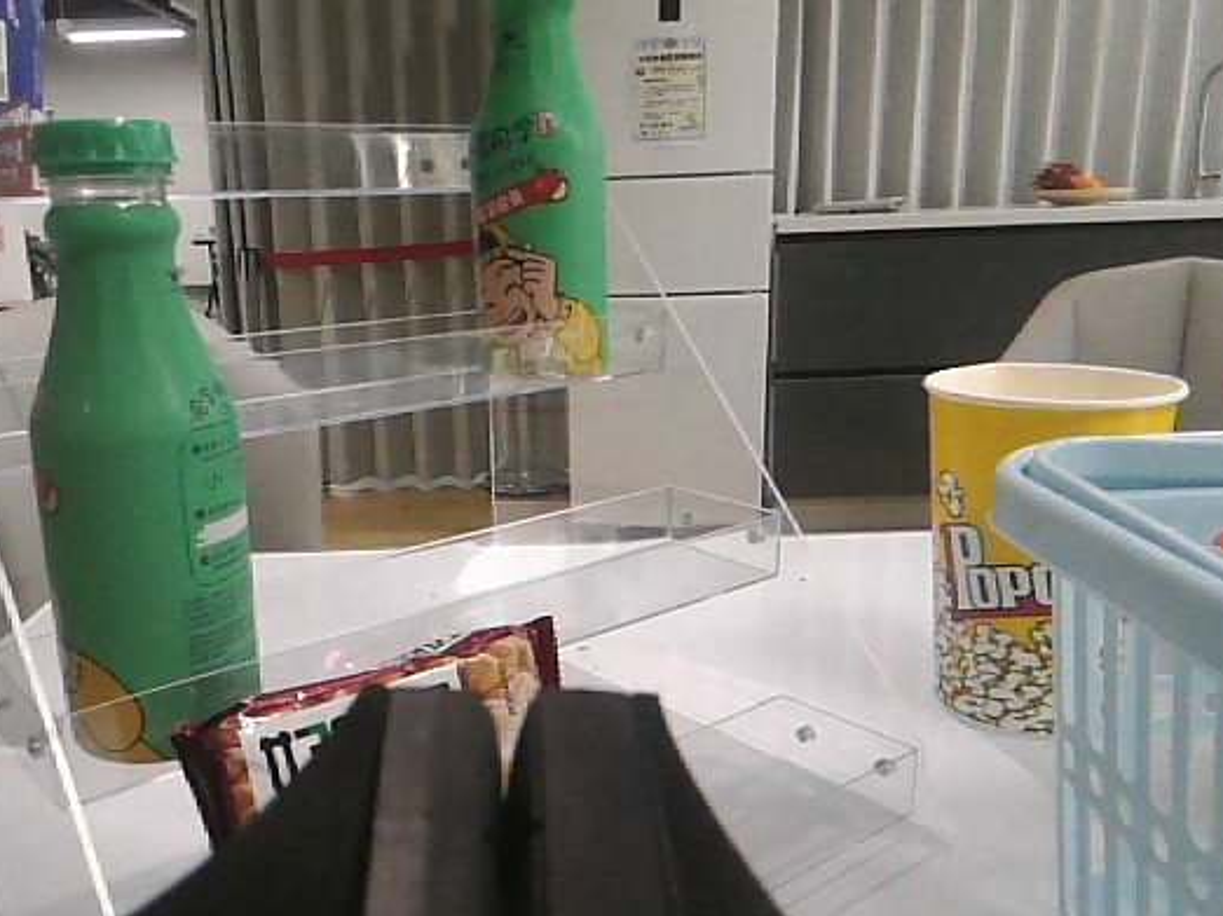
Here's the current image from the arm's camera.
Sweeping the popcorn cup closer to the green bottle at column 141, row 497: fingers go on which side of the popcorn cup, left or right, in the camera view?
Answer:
right
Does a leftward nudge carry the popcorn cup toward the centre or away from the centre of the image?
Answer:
toward the centre
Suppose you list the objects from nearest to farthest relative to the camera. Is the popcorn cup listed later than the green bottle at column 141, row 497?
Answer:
yes
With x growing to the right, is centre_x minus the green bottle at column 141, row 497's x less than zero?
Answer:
no
